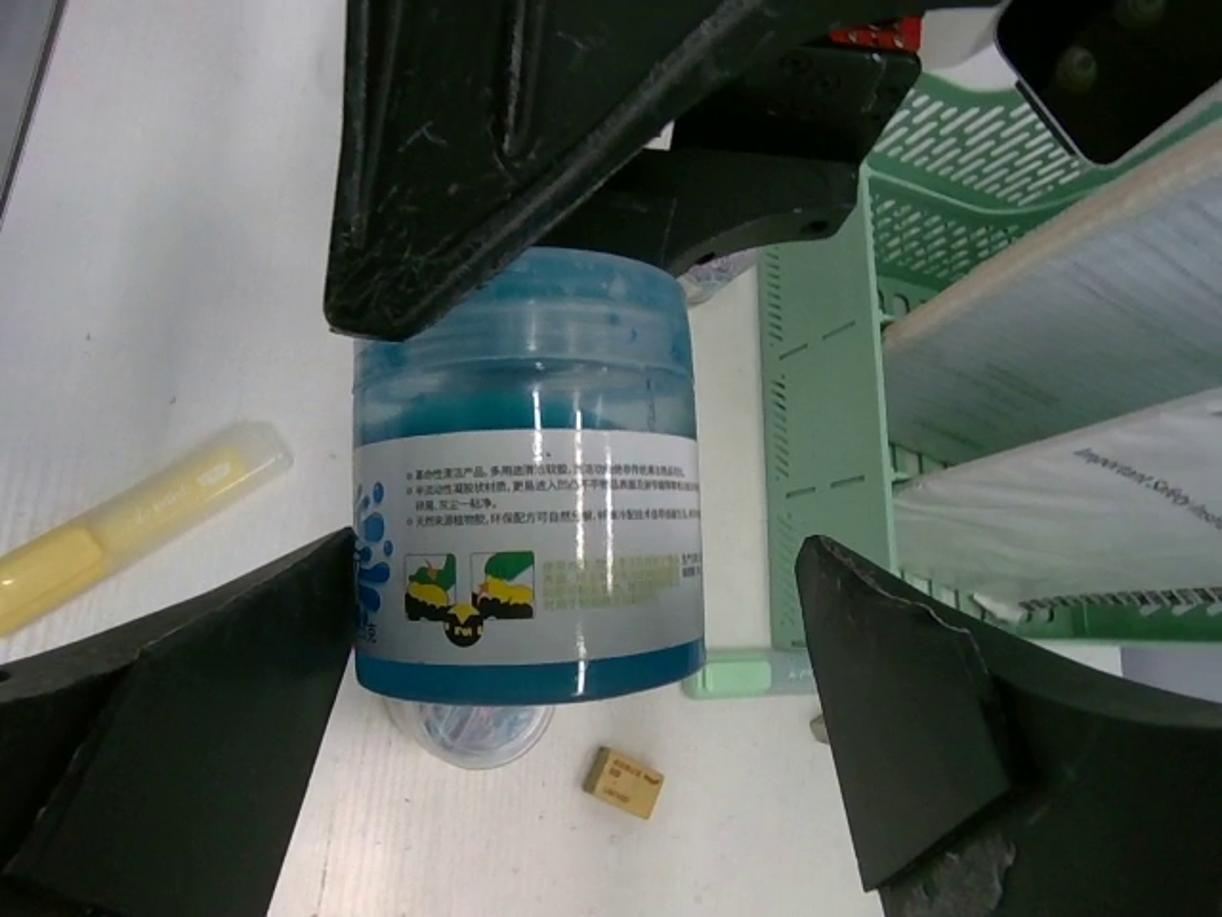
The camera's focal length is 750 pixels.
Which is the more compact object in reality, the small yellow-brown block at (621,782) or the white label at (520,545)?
The small yellow-brown block

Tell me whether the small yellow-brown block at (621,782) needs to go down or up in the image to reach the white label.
Up

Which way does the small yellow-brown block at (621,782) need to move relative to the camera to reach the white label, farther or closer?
Closer

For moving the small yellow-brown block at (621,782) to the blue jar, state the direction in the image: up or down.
Up

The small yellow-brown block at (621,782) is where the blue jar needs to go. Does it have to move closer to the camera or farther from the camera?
Farther

